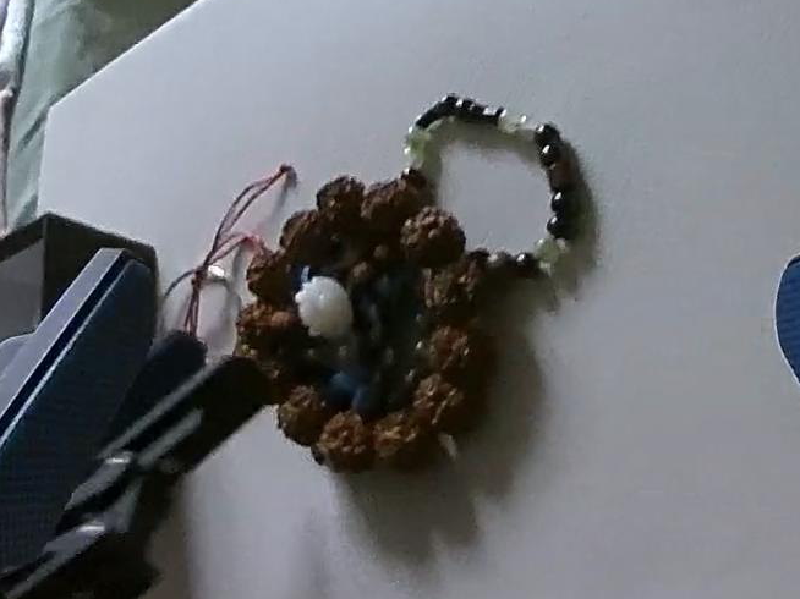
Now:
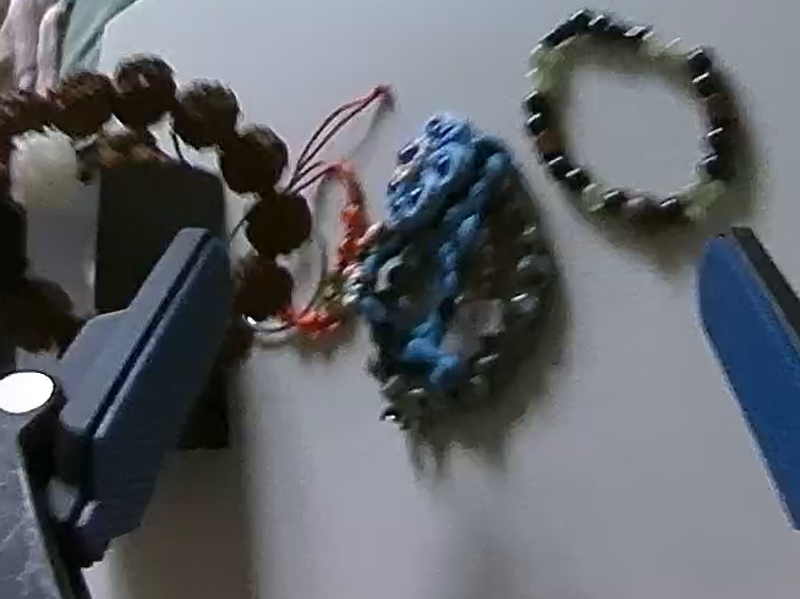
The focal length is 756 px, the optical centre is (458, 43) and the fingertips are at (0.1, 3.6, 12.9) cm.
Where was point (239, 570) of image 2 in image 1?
out of view
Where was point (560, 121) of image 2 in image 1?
[434, 191]
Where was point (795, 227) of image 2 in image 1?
[640, 279]
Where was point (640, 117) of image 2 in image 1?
[499, 186]
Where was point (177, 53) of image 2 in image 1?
[111, 138]
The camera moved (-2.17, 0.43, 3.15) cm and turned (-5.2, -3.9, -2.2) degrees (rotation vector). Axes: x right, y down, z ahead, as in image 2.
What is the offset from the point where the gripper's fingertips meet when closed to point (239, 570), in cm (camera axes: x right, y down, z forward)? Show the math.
Match in image 1: out of view, so can't triangulate
Depth ≈ 21.7 cm
Right of the camera ≈ -8.0 cm
Down from the camera ≈ 19.2 cm
Offset = (right, down, depth) − fingertips = (-8.0, 19.2, 21.7) − (0.1, 3.6, 12.9) = (-8.1, 15.6, 8.8) cm
Between the fingers? no
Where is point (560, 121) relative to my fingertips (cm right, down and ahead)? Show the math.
Match in image 1: (434, 191)
Lens distortion: small
Without the rotation = (434, 191) rotated by (5.2, 3.9, 2.2) degrees = (481, 121)
Shift in x = 481 − 560 = -79 px
Pixels from centre = 481 − 458 = 23 px
Depth = (focal length × move right − pixels from centre × move ahead) / shift = (756 × (-2.17) − 23 × 3.15) / (-79) = (-1640.52 − 72.45) / (-79) = -1712.97 / (-79) = 21.7 cm
Right of the camera = (x − centre x) × depth / focal length = (560 − 458) × 21.7 / 756 = 2.9 cm
Down from the camera = (y − centre y) × depth / focal length = (121 − 43) × 21.7 / 756 = 2.2 cm
Offset = (right, down, depth) − fingertips = (2.9, 2.2, 21.7) − (0.1, 3.6, 12.9) = (2.8, -1.4, 8.8) cm
Between the fingers? no
